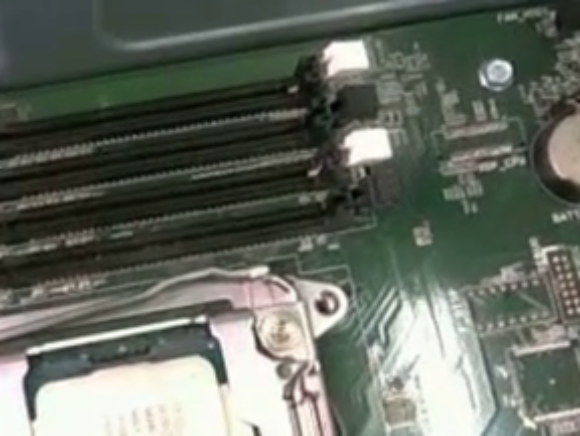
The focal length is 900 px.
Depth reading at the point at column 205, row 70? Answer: It's about 8 inches away.
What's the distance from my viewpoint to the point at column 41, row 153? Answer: Around 8 inches.
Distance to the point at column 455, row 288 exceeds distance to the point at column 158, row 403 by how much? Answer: Something like 1 inch.
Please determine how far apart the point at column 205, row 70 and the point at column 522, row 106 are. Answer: Approximately 3 inches.
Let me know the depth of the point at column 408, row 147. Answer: It's 9 inches away.
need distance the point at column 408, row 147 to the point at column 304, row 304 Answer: Somewhere around 2 inches.
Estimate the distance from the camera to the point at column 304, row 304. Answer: About 8 inches.
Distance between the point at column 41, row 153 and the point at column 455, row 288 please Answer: Approximately 4 inches.
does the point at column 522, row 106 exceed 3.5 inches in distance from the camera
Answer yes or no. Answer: yes
